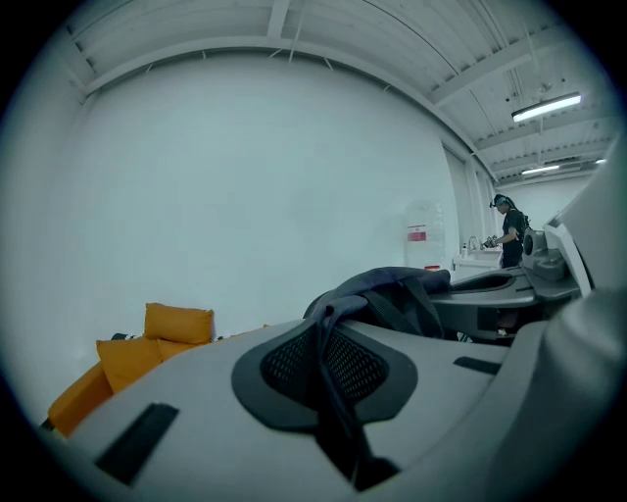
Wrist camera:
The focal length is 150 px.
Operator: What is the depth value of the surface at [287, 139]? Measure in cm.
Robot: 74.0
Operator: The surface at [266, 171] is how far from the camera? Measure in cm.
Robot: 70.7
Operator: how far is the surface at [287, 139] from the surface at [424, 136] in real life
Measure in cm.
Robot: 163.2
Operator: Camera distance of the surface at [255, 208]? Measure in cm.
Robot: 69.1
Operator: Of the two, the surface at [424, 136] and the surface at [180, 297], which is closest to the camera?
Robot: surface at [180, 297]
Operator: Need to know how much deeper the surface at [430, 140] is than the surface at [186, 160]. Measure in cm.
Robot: 69.3
